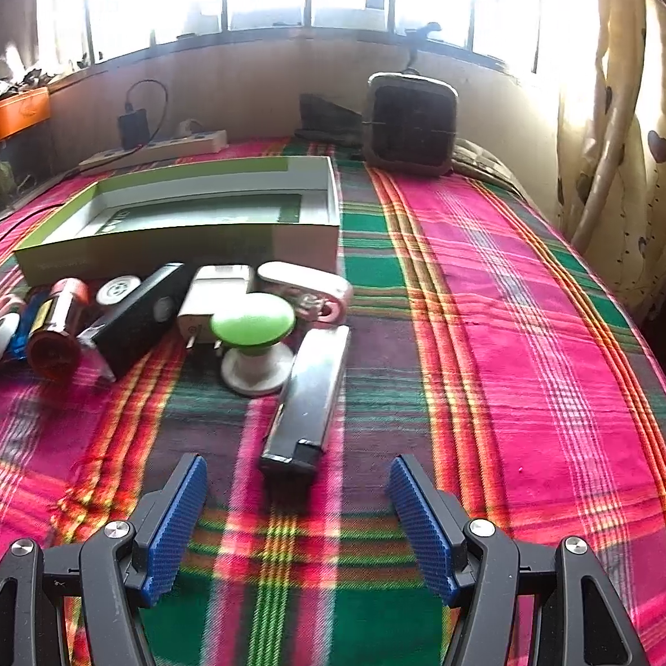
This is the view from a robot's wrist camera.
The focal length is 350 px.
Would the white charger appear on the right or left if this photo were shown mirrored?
right
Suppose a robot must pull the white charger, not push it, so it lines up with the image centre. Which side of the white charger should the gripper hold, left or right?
right
